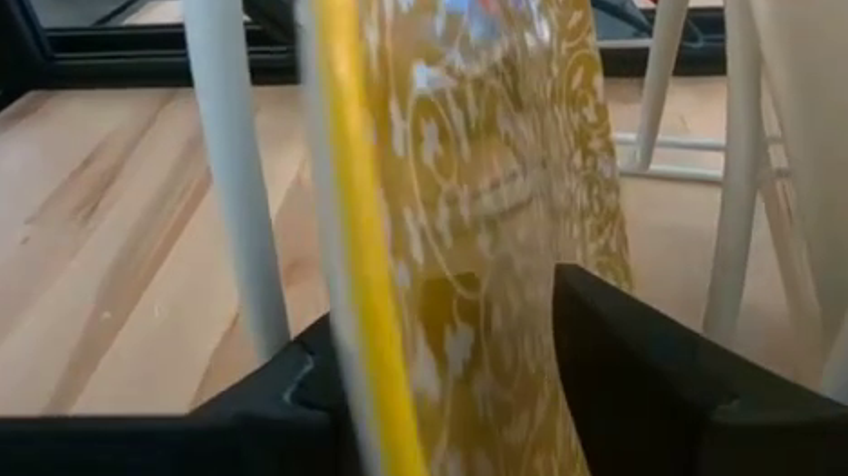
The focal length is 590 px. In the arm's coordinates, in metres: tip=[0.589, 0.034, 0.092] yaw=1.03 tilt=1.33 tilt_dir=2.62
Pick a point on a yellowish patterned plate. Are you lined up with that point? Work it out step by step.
Yellowish patterned plate: pixel (482, 105)
Spot straight below the gripper: (499, 288)
Offset right in the image ≈ -0.002 m
Offset up in the image ≈ 0.013 m
Image right, in the arm's axes = (cos(yaw), sin(yaw)) = (cos(1.03), sin(1.03)) = (0.515, 0.857)
Image up, in the arm's axes = (-sin(yaw), cos(yaw)) = (-0.857, 0.515)
Move = offset right × image right + offset up × image up = -0.002 × (0.515, 0.857) + 0.013 × (-0.857, 0.515) = (-0.012, 0.005) m
Target = tip + move = (0.589, 0.034) + (-0.012, 0.005) = (0.577, 0.039) m
Length of the move = √((-0.012)² + 0.005²) = 0.013 m
Lined up (within 0.02 m)? 0.013 < 0.02, so yes
